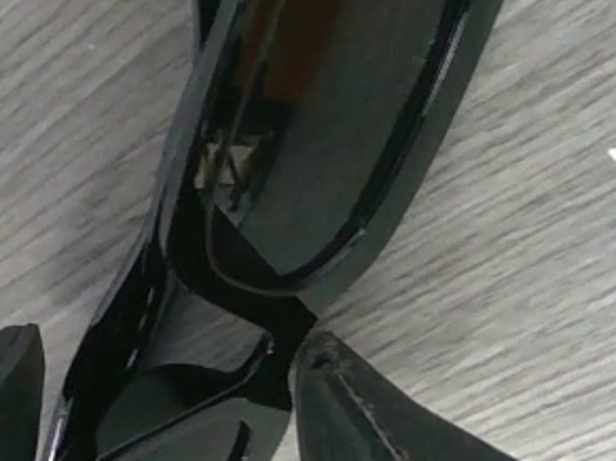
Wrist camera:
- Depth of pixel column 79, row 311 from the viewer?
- Pixel column 79, row 311 sits about 6.1 inches away.
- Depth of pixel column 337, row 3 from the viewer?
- Pixel column 337, row 3 sits about 4.3 inches away.
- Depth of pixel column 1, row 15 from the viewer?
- Pixel column 1, row 15 sits about 5.3 inches away.
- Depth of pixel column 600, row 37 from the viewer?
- Pixel column 600, row 37 sits about 5.0 inches away.
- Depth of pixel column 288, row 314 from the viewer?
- Pixel column 288, row 314 sits about 5.1 inches away.
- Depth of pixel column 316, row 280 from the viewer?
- Pixel column 316, row 280 sits about 5.0 inches away.
